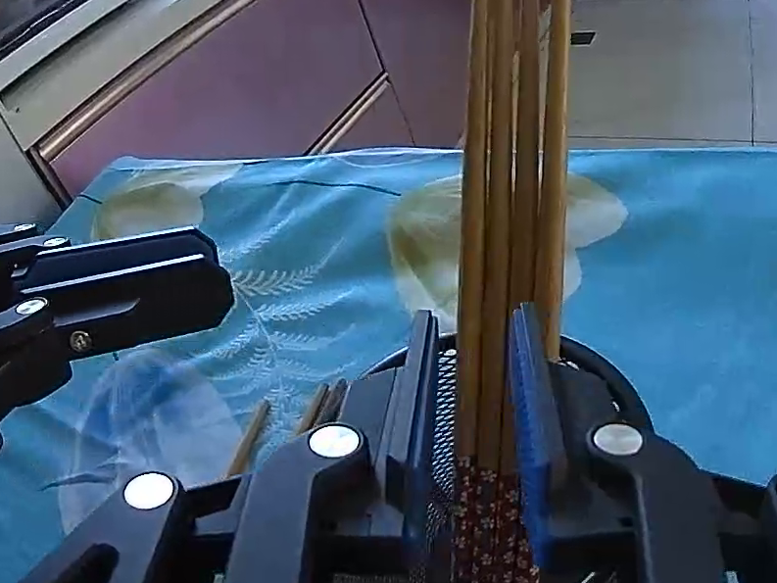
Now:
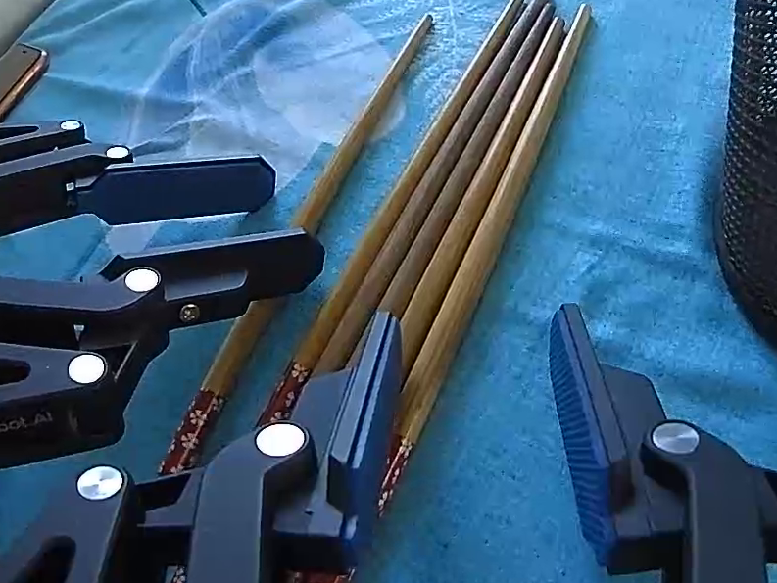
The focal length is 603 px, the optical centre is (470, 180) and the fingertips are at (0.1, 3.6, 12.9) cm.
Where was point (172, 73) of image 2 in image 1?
[98, 413]
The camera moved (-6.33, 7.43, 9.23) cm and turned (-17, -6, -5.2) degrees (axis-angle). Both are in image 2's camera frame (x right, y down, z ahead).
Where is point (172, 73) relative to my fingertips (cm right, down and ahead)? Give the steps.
Match in image 1: (98, 413)
Lens distortion: too large to triangulate
Depth: about 24.4 cm
Right of the camera: about -13.4 cm
Down from the camera: about -4.8 cm
From the fingertips = (right, down, depth) - fingertips = (-13.4, -4.8, 24.4) - (0.1, 3.6, 12.9) = (-13.5, -8.4, 11.5) cm
Between the fingers? no
